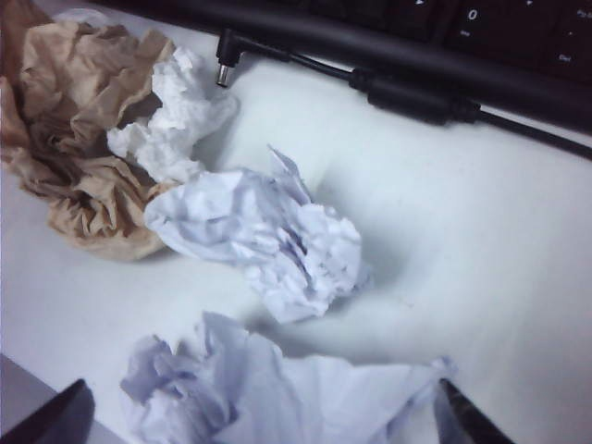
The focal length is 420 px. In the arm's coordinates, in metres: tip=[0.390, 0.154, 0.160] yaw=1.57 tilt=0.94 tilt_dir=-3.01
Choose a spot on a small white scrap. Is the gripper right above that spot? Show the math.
Small white scrap: pixel (176, 116)
Spot straight below the gripper: (313, 386)
Error right in the image ≈ -0.060 m
Error up in the image ≈ 0.112 m
Image right, in the arm's axes = (cos(yaw), sin(yaw)) = (cos(1.57), sin(1.57)) = (0.001, 1.000)
Image up, in the arm's axes = (-sin(yaw), cos(yaw)) = (-1.000, 0.001)
Move = error right × image right + error up × image up = -0.060 × (0.001, 1.000) + 0.112 × (-1.000, 0.001) = (-0.112, -0.060) m
Goal = tip + move = (0.390, 0.154) + (-0.112, -0.060) = (0.278, 0.094) m
Length of the move = √((-0.112)² + (-0.060)²) = 0.127 m
Lined up (within 0.02 m)? 0.127 ≥ 0.02, so no
